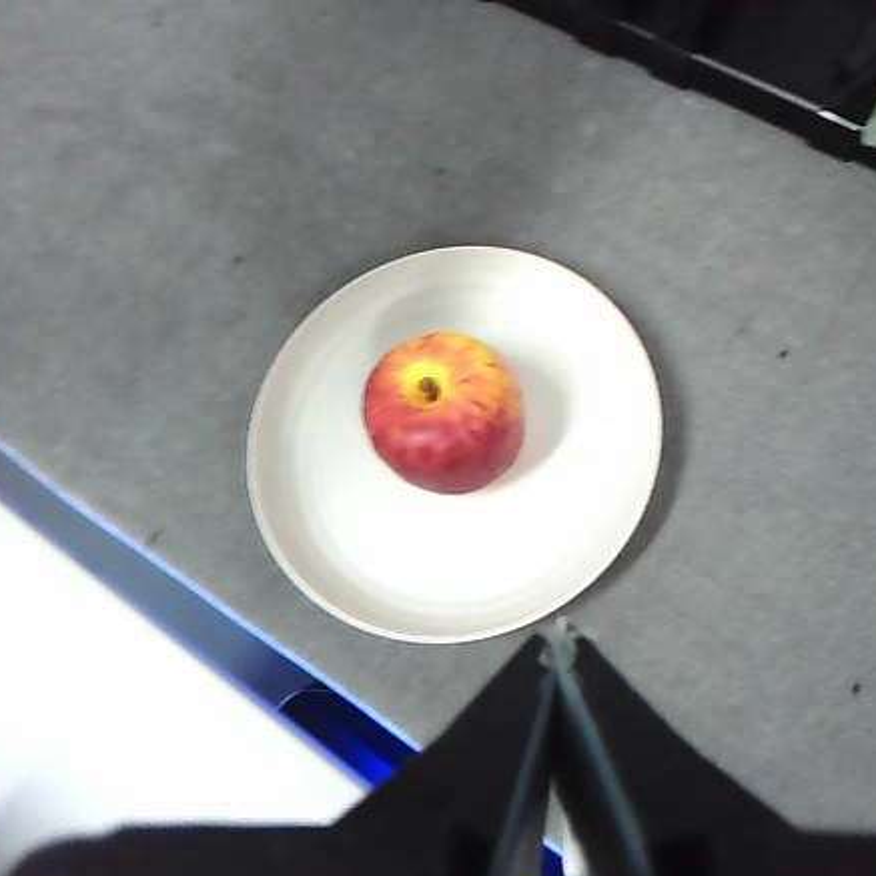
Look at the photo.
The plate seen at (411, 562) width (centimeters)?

20.1

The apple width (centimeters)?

7.0

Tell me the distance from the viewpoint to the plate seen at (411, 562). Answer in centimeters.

43.5

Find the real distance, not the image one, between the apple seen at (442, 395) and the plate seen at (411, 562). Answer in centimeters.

9.1

